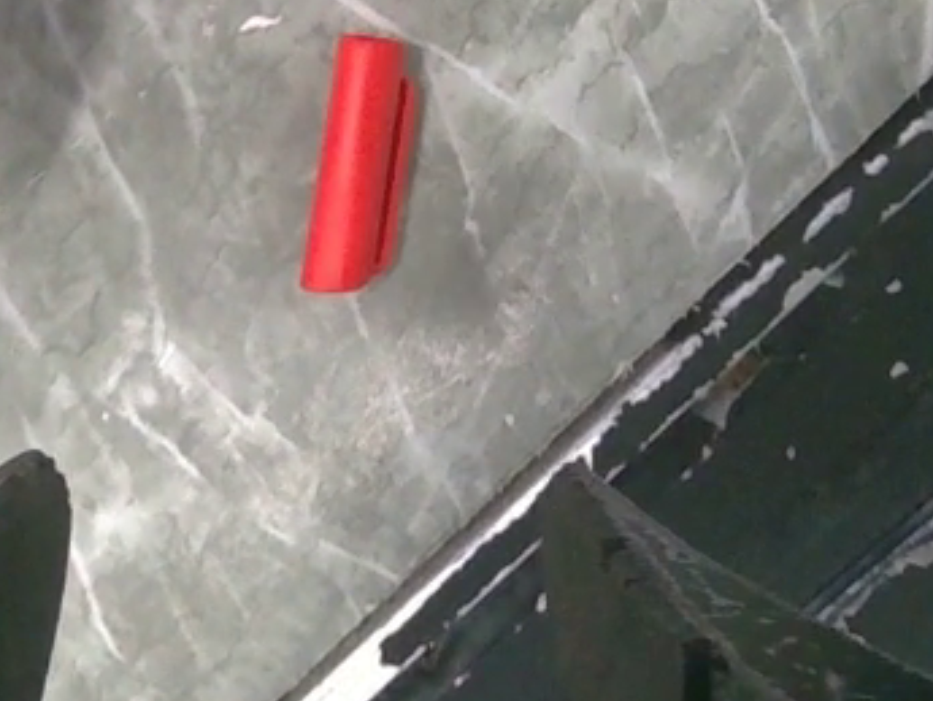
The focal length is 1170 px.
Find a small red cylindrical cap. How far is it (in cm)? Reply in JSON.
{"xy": [361, 163], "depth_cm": 18.7}
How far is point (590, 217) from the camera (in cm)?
20.1
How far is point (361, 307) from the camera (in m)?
0.21
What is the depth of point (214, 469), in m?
0.21
